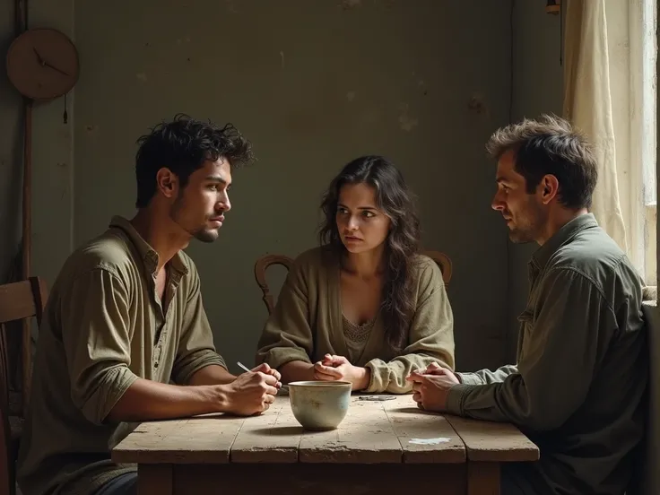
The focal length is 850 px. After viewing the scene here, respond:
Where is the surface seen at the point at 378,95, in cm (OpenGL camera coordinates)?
(25, 76, -428)

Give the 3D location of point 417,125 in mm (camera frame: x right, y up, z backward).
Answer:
(439, 614, -4270)

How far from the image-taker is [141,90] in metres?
4.30

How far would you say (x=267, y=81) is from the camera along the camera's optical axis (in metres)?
4.29

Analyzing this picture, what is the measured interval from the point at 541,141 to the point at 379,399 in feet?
2.71

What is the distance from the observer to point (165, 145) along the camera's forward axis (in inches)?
97.3

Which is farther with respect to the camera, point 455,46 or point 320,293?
point 455,46

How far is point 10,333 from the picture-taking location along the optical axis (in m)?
4.25

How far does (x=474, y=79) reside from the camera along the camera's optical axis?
426 cm

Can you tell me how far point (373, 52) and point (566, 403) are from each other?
275cm

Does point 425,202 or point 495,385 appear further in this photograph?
point 425,202

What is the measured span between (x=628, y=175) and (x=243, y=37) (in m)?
2.23

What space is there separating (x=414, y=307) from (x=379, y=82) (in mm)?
1751

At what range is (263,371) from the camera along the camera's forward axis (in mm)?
2104

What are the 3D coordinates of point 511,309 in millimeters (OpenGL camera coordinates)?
(891, -306, -4176)

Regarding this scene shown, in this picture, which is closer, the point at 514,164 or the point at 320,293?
the point at 514,164

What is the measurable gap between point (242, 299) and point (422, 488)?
8.75 ft

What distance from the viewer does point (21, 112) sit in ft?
14.1

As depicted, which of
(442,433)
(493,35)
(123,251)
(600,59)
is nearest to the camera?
(442,433)

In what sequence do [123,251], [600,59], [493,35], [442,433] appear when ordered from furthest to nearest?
1. [493,35]
2. [600,59]
3. [123,251]
4. [442,433]

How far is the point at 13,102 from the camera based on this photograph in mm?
4305

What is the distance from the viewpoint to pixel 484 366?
4285 mm

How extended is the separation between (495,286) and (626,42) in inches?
65.6
